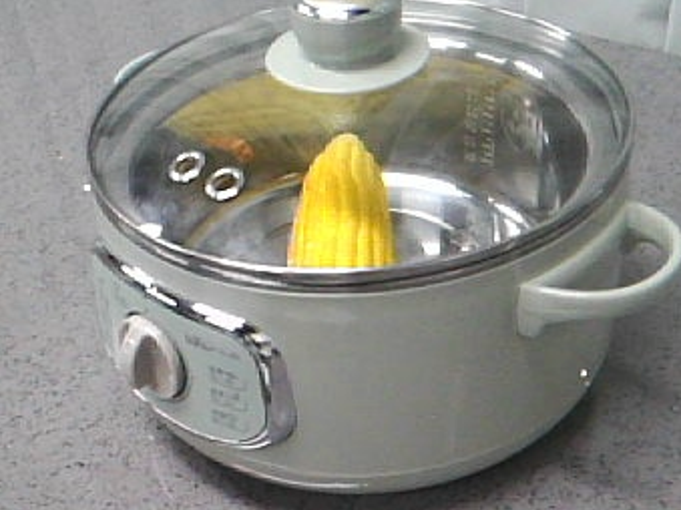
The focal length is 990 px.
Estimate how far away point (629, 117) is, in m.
0.412
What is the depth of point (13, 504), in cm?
47.8
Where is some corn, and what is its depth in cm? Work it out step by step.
Location: (342, 227)
Edges: (300, 199), (386, 199)
Apparent size = 386 - 300 = 86 px
Real size: about 4.2 cm
Distance = focal length * real size / apparent size = 990 * 4.2 / 86 = 48.3 cm
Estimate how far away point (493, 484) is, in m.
0.456
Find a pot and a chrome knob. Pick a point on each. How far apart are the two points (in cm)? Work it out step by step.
Pot: pixel (404, 372), depth: about 38.2 cm
Chrome knob: pixel (149, 362), depth: about 41.5 cm
Difference across the image: about 10.2 cm
Depth difference = 41.5 - 38.2 = 3.3 cm
Total distance = sqrt(difference across the image^2 + depth difference^2) = sqrt(10.2^2 + 3.3^2) = 10.7 cm
